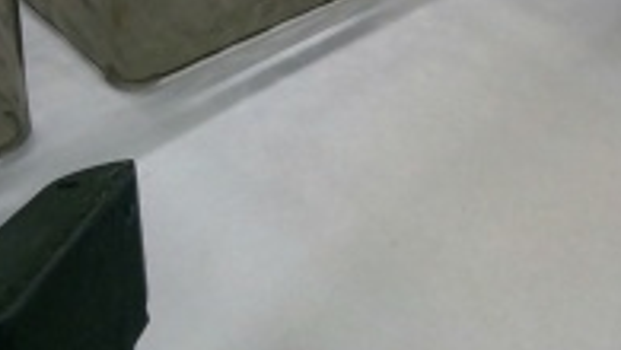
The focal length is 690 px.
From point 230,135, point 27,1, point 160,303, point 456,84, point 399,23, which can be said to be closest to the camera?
point 160,303

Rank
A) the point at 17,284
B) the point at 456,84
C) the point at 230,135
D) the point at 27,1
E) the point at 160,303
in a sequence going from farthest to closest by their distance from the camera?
1. the point at 456,84
2. the point at 27,1
3. the point at 230,135
4. the point at 160,303
5. the point at 17,284

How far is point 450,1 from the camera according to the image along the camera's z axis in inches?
12.72

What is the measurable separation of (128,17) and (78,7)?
25mm

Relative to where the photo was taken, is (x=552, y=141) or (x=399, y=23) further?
(x=399, y=23)

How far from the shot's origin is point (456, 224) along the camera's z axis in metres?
0.228

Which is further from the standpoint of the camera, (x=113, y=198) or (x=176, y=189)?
(x=176, y=189)

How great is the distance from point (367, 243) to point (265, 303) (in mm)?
40

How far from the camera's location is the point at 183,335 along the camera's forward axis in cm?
18.3

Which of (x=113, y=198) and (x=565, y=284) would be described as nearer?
(x=113, y=198)

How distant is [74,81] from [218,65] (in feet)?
0.166

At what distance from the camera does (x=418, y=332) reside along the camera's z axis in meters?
0.197

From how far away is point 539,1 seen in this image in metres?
0.341

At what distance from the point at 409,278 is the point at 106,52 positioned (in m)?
0.124

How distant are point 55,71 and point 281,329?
12.1cm

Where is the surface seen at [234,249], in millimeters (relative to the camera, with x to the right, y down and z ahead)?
(-22, 22, 205)

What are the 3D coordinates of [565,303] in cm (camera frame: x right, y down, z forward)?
(8.0, 4.0, 21.4)

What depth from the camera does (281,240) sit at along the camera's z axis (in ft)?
0.690

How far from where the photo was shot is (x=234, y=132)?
0.776ft

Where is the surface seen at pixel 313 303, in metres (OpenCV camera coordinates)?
(0.001, 0.036, 0.197)

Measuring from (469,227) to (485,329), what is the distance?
3.8 cm

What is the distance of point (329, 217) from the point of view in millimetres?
219

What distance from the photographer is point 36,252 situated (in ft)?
0.250
